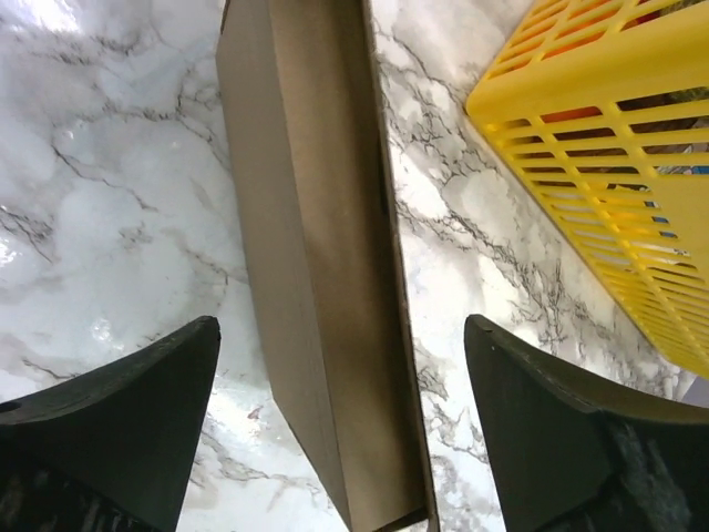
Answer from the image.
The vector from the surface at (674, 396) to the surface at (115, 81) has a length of 62.2 cm.
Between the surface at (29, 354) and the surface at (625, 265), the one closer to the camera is the surface at (29, 354).
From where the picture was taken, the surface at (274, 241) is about 16.8 cm away.
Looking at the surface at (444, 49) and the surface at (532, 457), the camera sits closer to the surface at (532, 457).
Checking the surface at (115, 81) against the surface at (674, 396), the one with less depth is the surface at (115, 81).
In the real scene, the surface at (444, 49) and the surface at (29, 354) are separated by 30.5 cm, point to point.
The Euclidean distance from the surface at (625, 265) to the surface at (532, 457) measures 29.9 cm.
